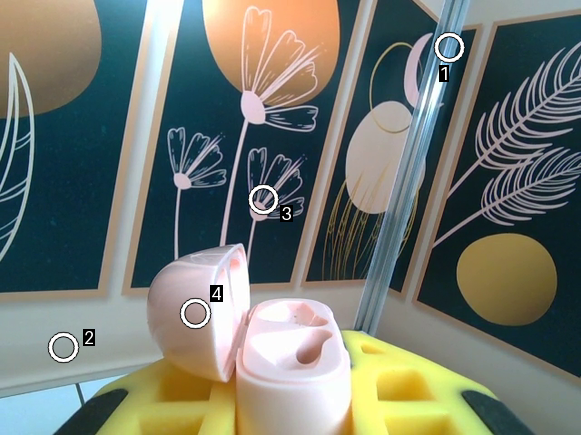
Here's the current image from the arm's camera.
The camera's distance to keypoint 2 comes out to 47.4 centimetres.
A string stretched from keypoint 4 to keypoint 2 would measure 52.0 centimetres.
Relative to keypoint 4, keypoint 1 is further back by 72.8 centimetres.
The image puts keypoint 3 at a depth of 62.4 centimetres.
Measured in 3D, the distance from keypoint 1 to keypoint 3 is 56.0 centimetres.
